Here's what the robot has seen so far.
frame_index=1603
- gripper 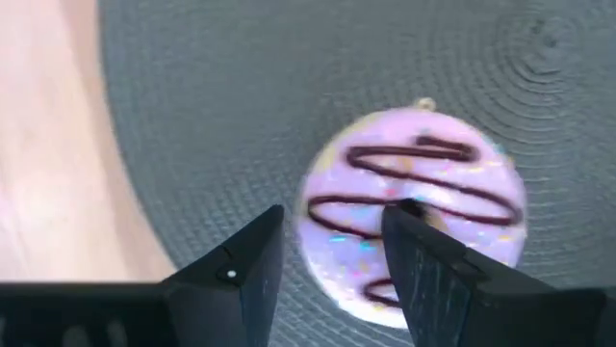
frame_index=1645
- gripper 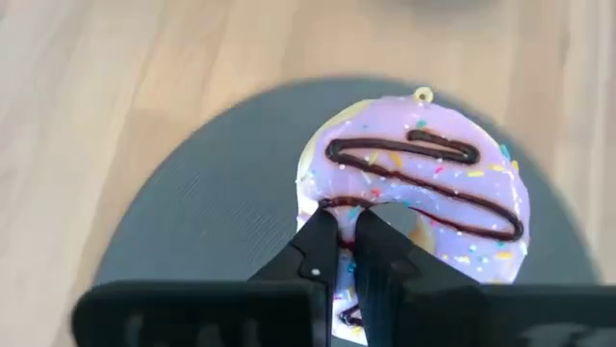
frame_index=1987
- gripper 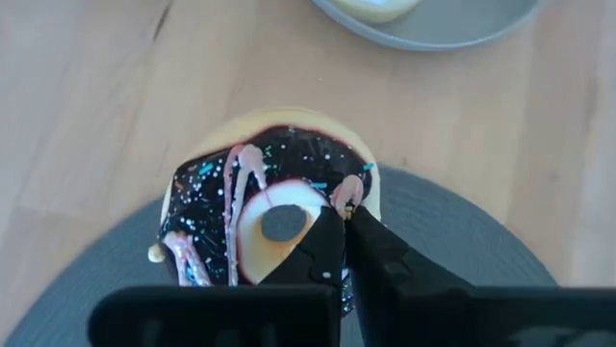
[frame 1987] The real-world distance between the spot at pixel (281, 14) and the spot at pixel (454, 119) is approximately 12.7 cm.
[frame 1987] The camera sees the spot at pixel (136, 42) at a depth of 18.0 cm.
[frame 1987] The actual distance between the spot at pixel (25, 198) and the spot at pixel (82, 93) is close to 6.3 cm.
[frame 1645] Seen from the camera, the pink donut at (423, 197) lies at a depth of 10.2 cm.
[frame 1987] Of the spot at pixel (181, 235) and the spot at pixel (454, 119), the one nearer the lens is the spot at pixel (181, 235).
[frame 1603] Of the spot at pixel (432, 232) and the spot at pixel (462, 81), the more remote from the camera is the spot at pixel (462, 81).
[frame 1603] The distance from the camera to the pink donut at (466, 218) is 8.7 cm.
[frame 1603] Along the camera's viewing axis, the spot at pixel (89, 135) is 11.4 cm out.
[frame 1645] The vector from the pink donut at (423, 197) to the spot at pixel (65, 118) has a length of 22.1 cm.
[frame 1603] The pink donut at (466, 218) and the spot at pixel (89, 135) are 13.0 cm apart.
